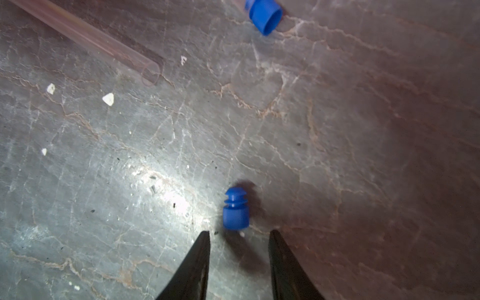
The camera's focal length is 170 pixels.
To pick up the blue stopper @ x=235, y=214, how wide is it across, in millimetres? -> Approx. 15 millimetres
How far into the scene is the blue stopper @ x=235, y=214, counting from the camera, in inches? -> Approx. 3.8 inches
